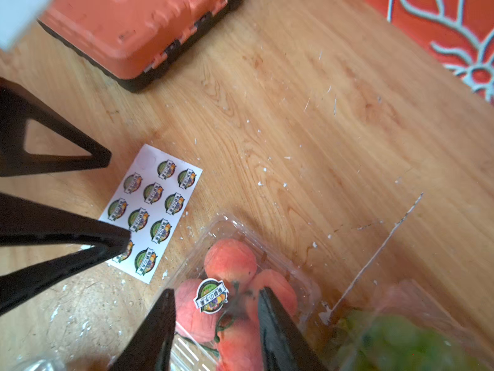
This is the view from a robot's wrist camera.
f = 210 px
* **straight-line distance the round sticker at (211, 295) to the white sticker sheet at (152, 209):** 104 mm
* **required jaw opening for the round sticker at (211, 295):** 24 mm
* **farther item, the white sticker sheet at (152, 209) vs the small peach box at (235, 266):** The white sticker sheet
